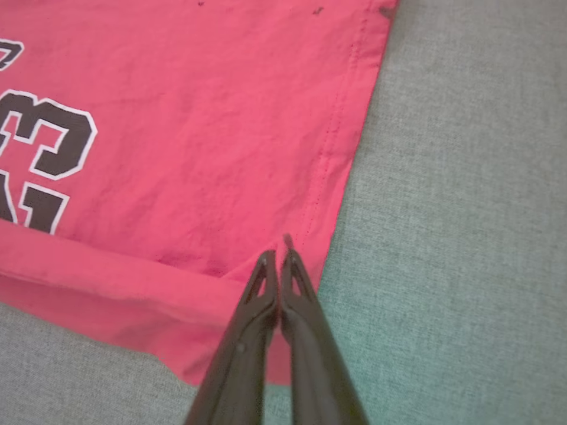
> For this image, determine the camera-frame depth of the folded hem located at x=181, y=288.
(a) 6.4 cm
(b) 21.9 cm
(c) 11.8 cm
(c) 11.8 cm
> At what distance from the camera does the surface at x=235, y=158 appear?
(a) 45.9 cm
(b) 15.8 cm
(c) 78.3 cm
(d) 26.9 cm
(b) 15.8 cm
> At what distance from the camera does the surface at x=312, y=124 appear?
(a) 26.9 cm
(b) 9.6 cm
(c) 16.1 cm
(c) 16.1 cm
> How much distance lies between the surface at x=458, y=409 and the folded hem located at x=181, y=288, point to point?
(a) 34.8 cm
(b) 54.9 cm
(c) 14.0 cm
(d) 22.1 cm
(c) 14.0 cm
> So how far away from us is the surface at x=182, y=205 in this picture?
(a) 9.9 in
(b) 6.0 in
(b) 6.0 in
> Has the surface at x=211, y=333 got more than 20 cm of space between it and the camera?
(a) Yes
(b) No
(b) No
